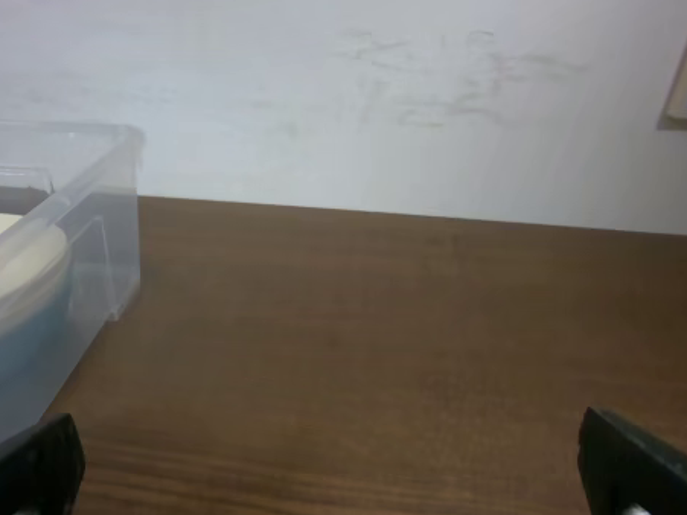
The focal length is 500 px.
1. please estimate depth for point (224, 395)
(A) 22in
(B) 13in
(B) 13in
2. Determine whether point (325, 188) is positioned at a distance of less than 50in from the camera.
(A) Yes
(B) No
(A) Yes
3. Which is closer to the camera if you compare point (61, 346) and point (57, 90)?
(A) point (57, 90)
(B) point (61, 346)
(B) point (61, 346)
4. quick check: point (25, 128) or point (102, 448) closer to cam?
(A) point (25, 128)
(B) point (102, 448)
(B) point (102, 448)
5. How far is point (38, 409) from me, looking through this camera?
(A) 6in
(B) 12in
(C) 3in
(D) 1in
(B) 12in
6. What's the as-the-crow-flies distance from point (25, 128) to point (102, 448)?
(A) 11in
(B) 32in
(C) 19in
(A) 11in
